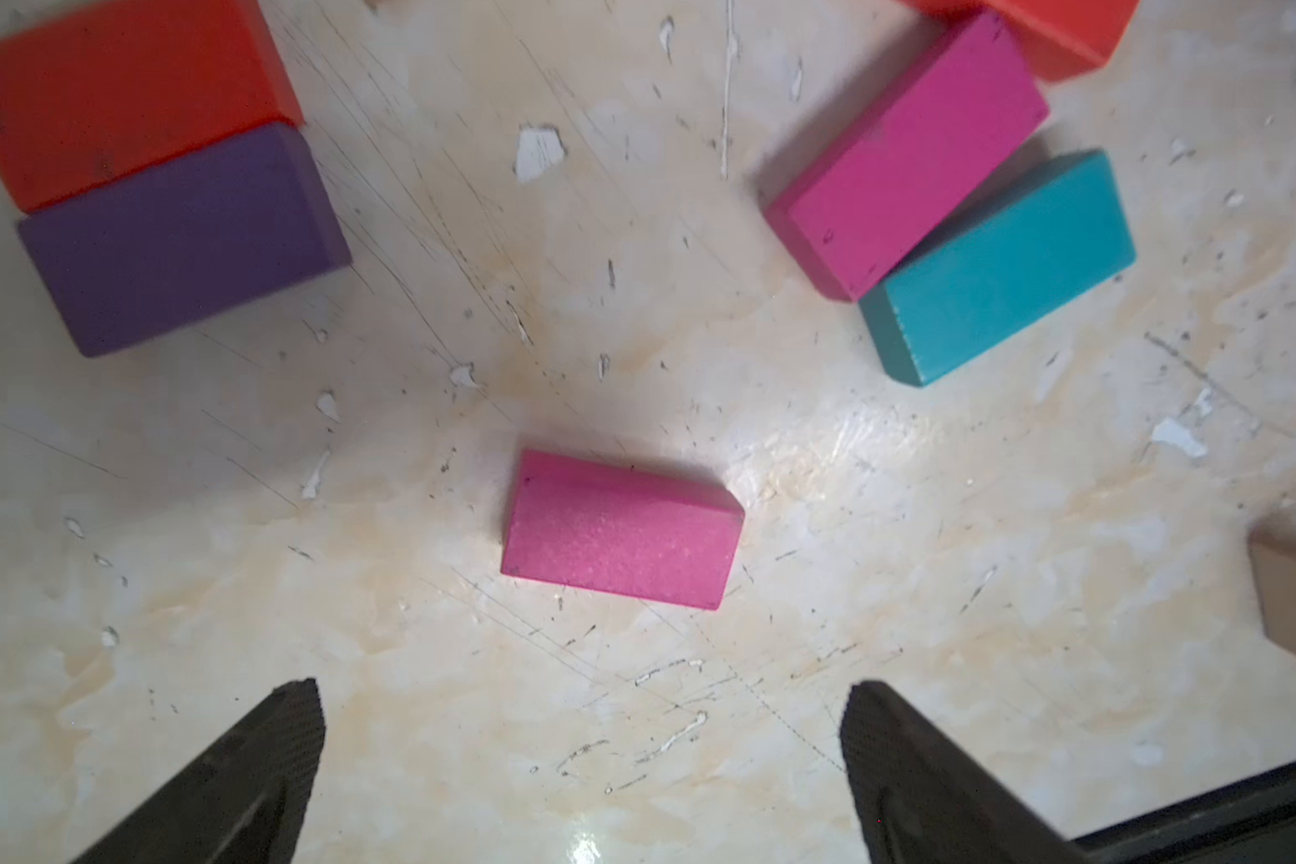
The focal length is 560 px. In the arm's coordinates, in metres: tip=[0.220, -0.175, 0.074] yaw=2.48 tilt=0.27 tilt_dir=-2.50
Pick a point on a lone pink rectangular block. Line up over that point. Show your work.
Lone pink rectangular block: at (621, 532)
Spot straight below the gripper: (560, 565)
Gap right in the image ≈ 0.015 m
Gap up in the image ≈ 0.008 m
Image right, in the arm's axes = (cos(yaw), sin(yaw)) = (cos(2.48), sin(2.48)) = (-0.789, 0.614)
Image up, in the arm's axes = (-sin(yaw), cos(yaw)) = (-0.614, -0.789)
Move = gap right · image right + gap up · image up = 0.015 · (-0.789, 0.614) + 0.008 · (-0.614, -0.789) = (-0.017, 0.003) m
New position = tip + move = (0.220, -0.175) + (-0.017, 0.003) = (0.203, -0.172) m
Distance to move = √((-0.017)² + 0.003²) = 0.017 m
Lined up before moving (within 0.02 m)? 0.017 < 0.02, so yes
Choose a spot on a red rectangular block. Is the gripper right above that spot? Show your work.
Red rectangular block: at (124, 76)
Spot straight below the gripper: (560, 565)
Gap right in the image ≈ -0.089 m
Gap up in the image ≈ 0.107 m
Image right, in the arm's axes = (cos(yaw), sin(yaw)) = (cos(2.48), sin(2.48)) = (-0.789, 0.614)
Image up, in the arm's axes = (-sin(yaw), cos(yaw)) = (-0.614, -0.789)
Move = gap right · image right + gap up · image up = -0.089 · (-0.789, 0.614) + 0.107 · (-0.614, -0.789) = (0.005, -0.139) m
New position = tip + move = (0.220, -0.175) + (0.005, -0.139) = (0.225, -0.314) m
Distance to move = √(0.005² + (-0.139)²) = 0.139 m
Lined up (within 0.02 m)? 0.139 ≥ 0.02, so no
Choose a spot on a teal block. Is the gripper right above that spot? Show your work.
Teal block: at (999, 269)
Spot straight below the gripper: (560, 565)
Gap right in the image ≈ 0.109 m
Gap up in the image ≈ 0.070 m
Image right, in the arm's axes = (cos(yaw), sin(yaw)) = (cos(2.48), sin(2.48)) = (-0.789, 0.614)
Image up, in the arm's axes = (-sin(yaw), cos(yaw)) = (-0.614, -0.789)
Move = gap right · image right + gap up · image up = 0.109 · (-0.789, 0.614) + 0.070 · (-0.614, -0.789) = (-0.129, 0.012) m
New position = tip + move = (0.220, -0.175) + (-0.129, 0.012) = (0.091, -0.163) m
Distance to move = √((-0.129)² + 0.012²) = 0.130 m
Lined up (within 0.02 m)? 0.130 ≥ 0.02, so no
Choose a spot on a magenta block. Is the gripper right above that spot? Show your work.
Magenta block: at (907, 174)
Spot straight below the gripper: (560, 565)
Gap right in the image ≈ 0.082 m
Gap up in the image ≈ 0.090 m
Image right, in the arm's axes = (cos(yaw), sin(yaw)) = (cos(2.48), sin(2.48)) = (-0.789, 0.614)
Image up, in the arm's axes = (-sin(yaw), cos(yaw)) = (-0.614, -0.789)
Move = gap right · image right + gap up · image up = 0.082 · (-0.789, 0.614) + 0.090 · (-0.614, -0.789) = (-0.120, -0.021) m
New position = tip + move = (0.220, -0.175) + (-0.120, -0.021) = (0.100, -0.196) m
Distance to move = √((-0.120)² + (-0.021)²) = 0.122 m
Lined up (within 0.02 m)? 0.122 ≥ 0.02, so no
